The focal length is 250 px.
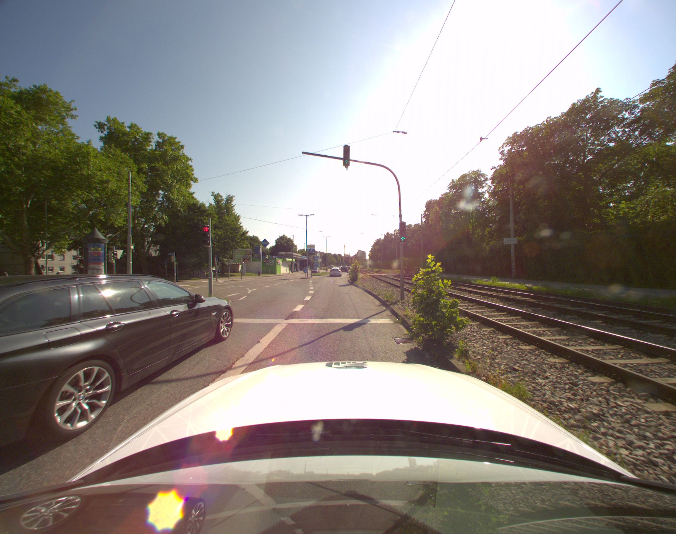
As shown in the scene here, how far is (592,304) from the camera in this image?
833cm

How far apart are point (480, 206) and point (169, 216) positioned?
50.6 meters

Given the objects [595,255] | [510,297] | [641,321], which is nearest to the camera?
[641,321]

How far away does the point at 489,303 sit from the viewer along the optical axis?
994 cm

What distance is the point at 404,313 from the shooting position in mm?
7372

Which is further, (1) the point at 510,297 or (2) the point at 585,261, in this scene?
(2) the point at 585,261

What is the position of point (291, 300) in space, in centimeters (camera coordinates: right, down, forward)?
(-235, 159, 1167)

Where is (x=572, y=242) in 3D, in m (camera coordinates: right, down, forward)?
(14.30, -1.43, 15.75)

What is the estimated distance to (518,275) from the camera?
69.3 feet

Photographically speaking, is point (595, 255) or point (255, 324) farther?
point (595, 255)

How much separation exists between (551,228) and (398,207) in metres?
18.7

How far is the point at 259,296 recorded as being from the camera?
13.8 meters

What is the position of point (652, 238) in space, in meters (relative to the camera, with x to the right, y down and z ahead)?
(14.10, -1.19, 11.51)

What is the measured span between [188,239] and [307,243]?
24.7 meters

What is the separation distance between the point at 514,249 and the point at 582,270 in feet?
19.6

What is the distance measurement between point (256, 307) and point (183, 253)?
43.6 meters

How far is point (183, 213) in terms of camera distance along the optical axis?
44.1 metres

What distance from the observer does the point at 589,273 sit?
1478 centimetres

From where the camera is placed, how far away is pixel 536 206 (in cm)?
1878

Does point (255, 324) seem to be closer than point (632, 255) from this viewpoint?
Yes

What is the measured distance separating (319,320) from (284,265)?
62642mm

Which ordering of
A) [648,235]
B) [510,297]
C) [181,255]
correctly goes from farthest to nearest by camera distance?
[181,255], [648,235], [510,297]

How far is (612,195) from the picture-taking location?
1809cm
